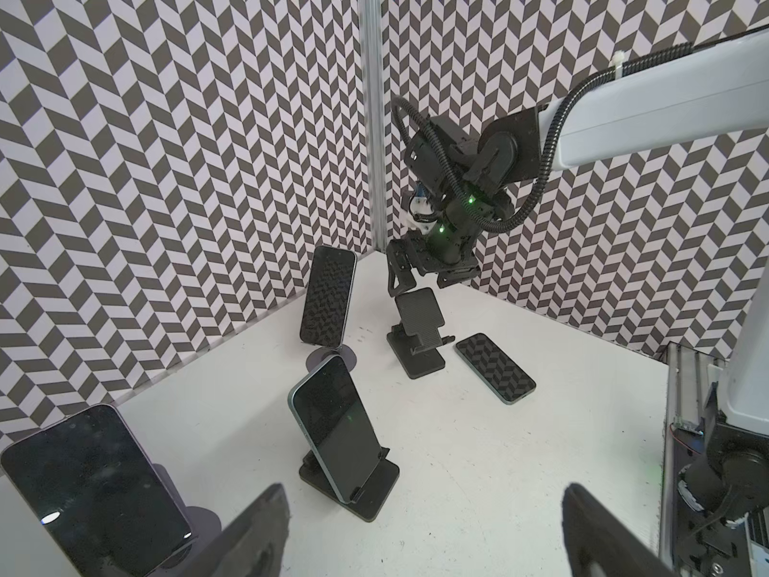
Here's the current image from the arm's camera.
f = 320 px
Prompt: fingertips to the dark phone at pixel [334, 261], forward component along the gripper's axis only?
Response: Looks like 0.426m.

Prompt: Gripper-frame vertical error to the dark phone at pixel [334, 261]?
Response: Move the gripper 0.070m down.

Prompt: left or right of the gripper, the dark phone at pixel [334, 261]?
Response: For the dark phone at pixel [334, 261], it's left.

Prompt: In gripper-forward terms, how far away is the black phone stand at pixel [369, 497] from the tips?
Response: 0.195m from the fingertips.

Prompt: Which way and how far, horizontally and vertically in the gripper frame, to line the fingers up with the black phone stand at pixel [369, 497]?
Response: Go 0.055m to the left and 0.274m down.

